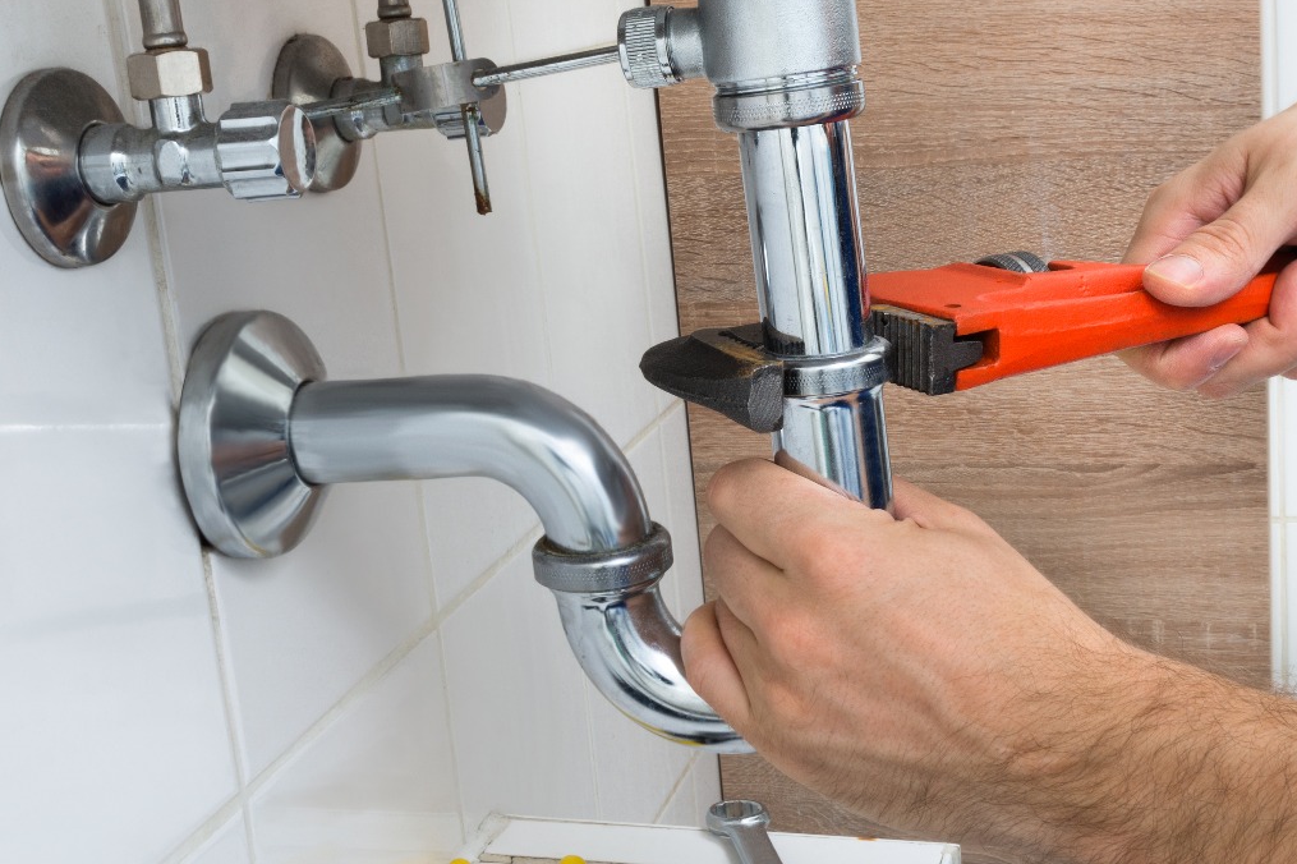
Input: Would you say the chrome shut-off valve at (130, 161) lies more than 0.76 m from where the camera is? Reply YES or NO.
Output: NO
